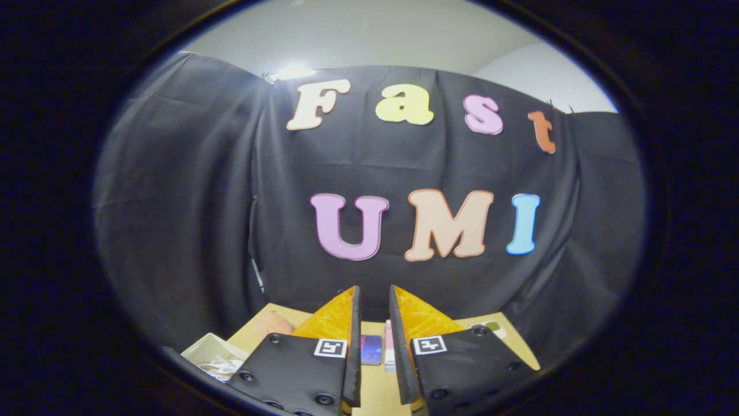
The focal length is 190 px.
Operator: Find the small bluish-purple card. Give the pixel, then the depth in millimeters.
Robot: (371, 349), 481mm
